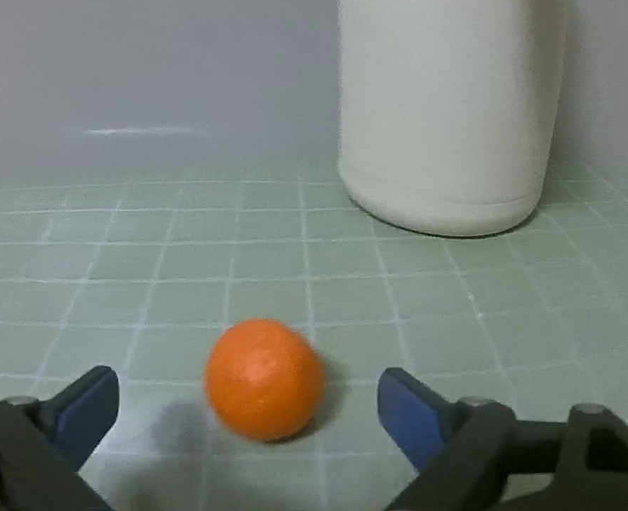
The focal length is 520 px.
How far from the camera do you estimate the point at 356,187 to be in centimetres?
30.0

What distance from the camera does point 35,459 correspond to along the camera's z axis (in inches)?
2.69

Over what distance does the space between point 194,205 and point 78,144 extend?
5.71 inches

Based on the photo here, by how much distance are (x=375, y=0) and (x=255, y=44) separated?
0.460ft

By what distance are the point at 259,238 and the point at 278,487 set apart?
6.09 inches

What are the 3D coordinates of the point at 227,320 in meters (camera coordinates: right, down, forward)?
(-0.037, 0.028, 0.226)

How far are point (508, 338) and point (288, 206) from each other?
155 millimetres

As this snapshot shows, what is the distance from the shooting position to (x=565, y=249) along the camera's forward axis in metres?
0.278

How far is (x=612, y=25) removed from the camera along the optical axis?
0.344 metres

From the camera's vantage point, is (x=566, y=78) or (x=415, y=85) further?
(x=566, y=78)

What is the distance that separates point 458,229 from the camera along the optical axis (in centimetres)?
27.8

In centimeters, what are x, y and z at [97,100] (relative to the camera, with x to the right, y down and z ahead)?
(-16.3, -12.0, 36.8)

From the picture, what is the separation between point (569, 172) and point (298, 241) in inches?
9.21

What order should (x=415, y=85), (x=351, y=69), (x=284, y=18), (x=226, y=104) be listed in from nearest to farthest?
1. (x=415, y=85)
2. (x=351, y=69)
3. (x=284, y=18)
4. (x=226, y=104)

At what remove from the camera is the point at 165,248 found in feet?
0.907

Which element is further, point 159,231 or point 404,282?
point 159,231

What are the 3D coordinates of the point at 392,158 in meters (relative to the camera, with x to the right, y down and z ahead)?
(0.042, -0.050, 0.272)

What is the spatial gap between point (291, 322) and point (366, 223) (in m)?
0.097

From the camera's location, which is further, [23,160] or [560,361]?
[23,160]

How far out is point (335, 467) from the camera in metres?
0.164

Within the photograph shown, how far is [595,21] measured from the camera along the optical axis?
1.126ft

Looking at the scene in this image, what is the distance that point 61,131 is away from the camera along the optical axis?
378mm

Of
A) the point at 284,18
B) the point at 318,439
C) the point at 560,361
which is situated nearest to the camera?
the point at 318,439
